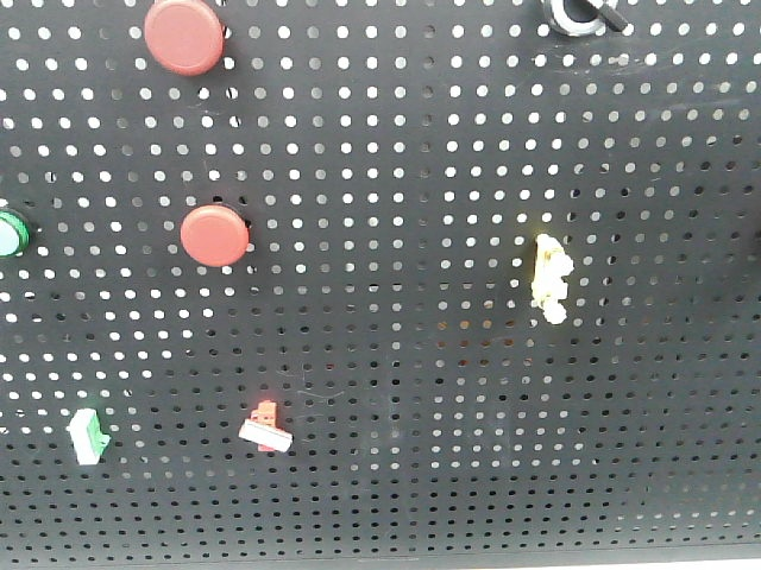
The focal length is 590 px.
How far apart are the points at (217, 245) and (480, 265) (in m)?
0.168
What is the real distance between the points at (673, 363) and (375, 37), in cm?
31.0
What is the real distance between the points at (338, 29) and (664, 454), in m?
0.397
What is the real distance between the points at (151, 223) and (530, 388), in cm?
28.7
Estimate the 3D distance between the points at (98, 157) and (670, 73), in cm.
33.7
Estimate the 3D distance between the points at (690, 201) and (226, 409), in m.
0.347
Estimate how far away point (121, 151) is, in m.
0.344
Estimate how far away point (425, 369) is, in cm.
42.1
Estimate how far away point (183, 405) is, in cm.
42.6
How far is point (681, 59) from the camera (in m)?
0.337
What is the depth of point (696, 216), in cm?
38.1
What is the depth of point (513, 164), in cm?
35.7
